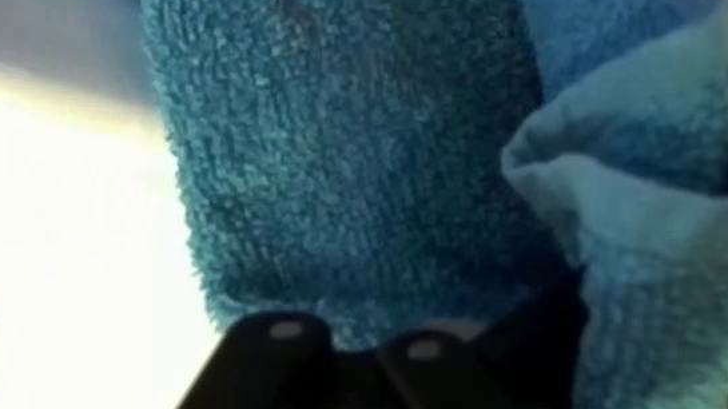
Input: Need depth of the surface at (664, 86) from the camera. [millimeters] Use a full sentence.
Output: From the lens, the surface at (664, 86) is about 141 mm away.
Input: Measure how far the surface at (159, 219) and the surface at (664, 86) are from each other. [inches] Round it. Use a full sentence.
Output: The surface at (159, 219) and the surface at (664, 86) sit about 4 in from each other.
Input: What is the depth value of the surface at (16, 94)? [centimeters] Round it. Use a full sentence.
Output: The distance between the lens and the surface at (16, 94) is 19 cm.
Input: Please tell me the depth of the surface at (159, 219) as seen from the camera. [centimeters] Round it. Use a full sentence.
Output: The estimated depth of the surface at (159, 219) from the camera is 21 cm.
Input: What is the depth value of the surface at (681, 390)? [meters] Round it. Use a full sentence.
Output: The camera sees the surface at (681, 390) at a depth of 0.13 m.
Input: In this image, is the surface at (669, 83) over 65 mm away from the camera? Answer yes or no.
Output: yes
